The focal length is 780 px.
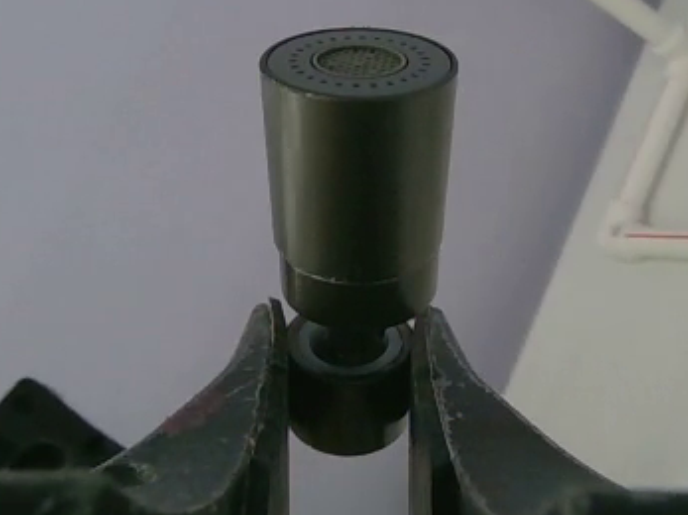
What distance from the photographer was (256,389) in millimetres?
103

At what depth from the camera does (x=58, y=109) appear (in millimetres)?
712

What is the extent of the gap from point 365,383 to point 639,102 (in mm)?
753

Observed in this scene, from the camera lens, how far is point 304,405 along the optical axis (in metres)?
0.097

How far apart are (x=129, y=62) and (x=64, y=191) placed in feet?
0.440

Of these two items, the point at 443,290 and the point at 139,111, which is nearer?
the point at 139,111

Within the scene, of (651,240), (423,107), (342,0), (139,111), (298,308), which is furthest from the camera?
(342,0)

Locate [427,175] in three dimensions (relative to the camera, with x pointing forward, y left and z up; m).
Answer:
(0.110, -0.012, 0.012)

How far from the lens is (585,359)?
0.679 m

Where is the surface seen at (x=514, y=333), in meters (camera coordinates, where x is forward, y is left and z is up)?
(0.854, -0.188, -0.084)

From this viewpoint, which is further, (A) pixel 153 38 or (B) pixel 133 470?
(A) pixel 153 38

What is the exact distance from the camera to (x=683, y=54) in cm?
69.3

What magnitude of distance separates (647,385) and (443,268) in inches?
11.10

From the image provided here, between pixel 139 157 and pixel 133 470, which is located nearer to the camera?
pixel 133 470

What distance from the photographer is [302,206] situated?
111mm

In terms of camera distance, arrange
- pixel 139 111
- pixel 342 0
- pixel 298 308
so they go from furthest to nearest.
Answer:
pixel 342 0 > pixel 139 111 > pixel 298 308

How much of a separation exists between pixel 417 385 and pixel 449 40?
2.514 ft

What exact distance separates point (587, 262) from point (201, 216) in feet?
1.228

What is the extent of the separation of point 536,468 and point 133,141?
0.701m

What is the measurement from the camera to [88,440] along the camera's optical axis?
0.296 meters

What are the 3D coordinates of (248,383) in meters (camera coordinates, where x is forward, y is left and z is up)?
(0.104, 0.012, -0.016)

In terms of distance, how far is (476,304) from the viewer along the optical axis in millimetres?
841

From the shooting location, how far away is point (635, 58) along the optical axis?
88.7 cm
